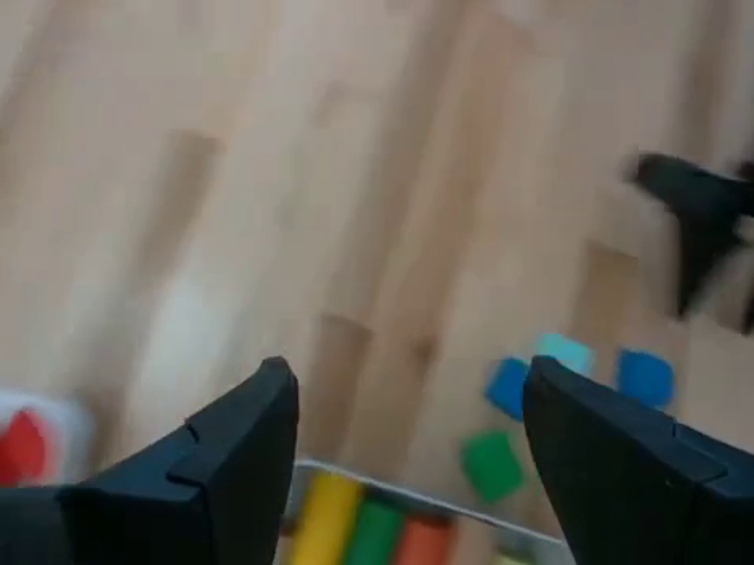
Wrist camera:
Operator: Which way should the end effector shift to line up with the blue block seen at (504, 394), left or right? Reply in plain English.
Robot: Relative to the gripper, the blue block seen at (504, 394) is on the right.
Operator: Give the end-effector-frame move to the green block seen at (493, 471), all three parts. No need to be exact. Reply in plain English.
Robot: Seen from the gripper's frame, the fingertips reach the green block seen at (493, 471) by moving 72 mm to the right, 159 mm down and 171 mm forward.
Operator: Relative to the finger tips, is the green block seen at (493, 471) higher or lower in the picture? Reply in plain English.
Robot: The green block seen at (493, 471) is lower in the picture.
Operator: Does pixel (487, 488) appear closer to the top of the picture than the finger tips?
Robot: No.
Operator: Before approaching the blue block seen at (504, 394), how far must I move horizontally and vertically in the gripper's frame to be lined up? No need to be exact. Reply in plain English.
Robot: Aligning the claw with the blue block seen at (504, 394) in gripper coordinates takes 81 mm to the right and 118 mm down.
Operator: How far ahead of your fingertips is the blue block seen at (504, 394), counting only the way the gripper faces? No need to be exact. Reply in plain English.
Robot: Depth-wise, along the approach, the blue block seen at (504, 394) lies in front of the fingers by 196 mm.
